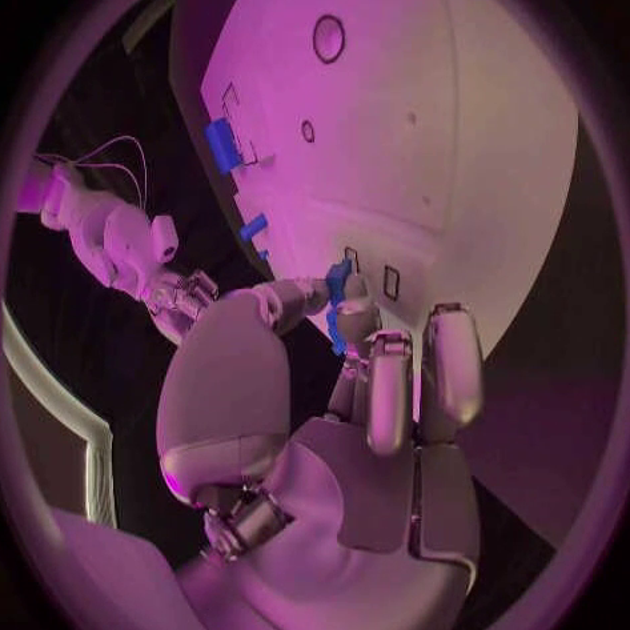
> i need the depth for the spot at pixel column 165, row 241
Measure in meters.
Around 0.194m
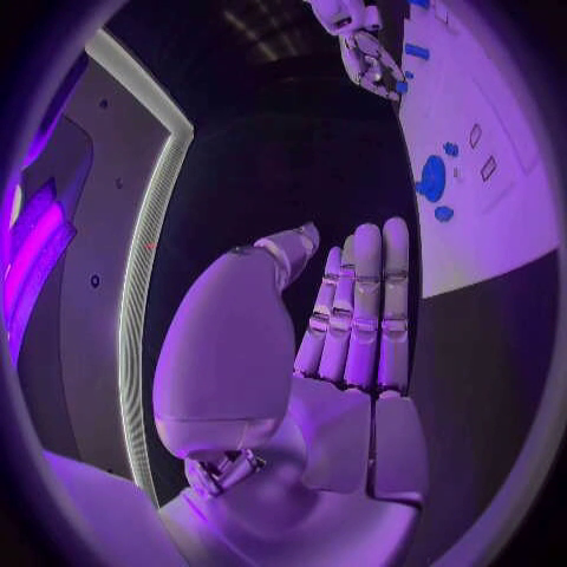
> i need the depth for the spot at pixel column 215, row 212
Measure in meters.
Around 0.956m
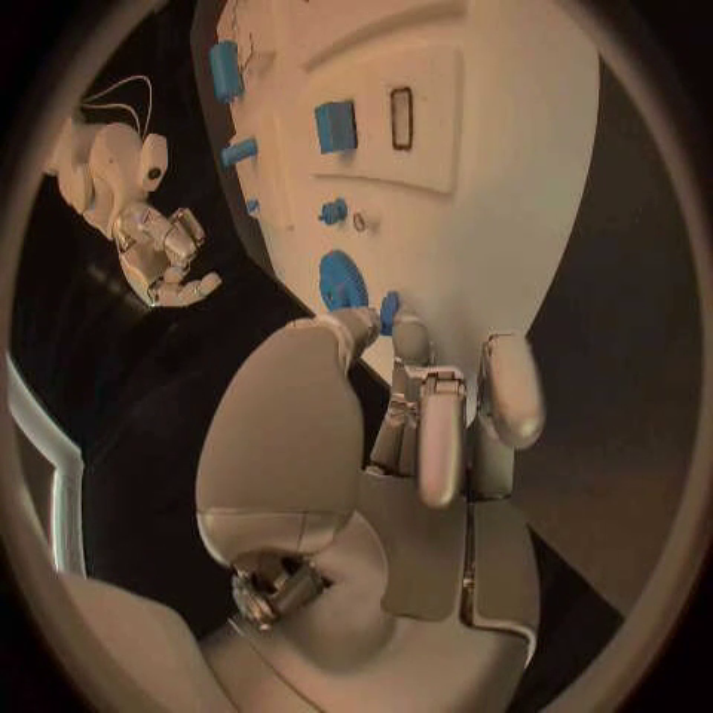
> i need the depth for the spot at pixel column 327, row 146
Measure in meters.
Around 0.093m
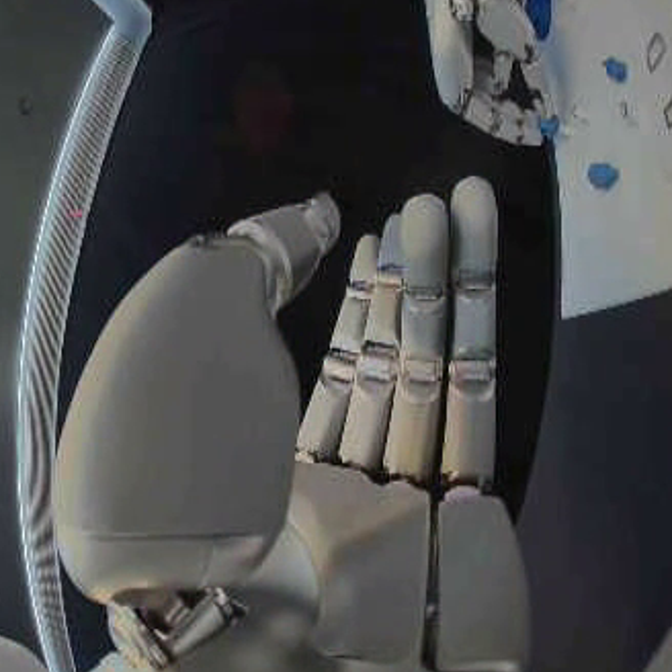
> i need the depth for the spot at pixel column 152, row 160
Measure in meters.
Around 0.896m
